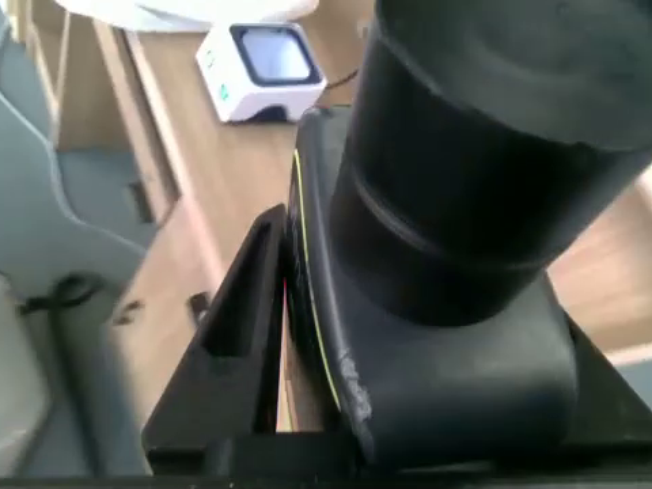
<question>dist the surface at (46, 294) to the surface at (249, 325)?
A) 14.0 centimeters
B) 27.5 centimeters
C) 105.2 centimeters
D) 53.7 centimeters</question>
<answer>C)</answer>
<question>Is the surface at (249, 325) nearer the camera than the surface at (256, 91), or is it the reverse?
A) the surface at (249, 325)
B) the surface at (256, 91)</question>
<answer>A)</answer>
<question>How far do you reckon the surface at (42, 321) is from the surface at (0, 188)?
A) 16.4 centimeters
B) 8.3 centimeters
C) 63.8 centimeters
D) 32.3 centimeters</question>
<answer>D)</answer>
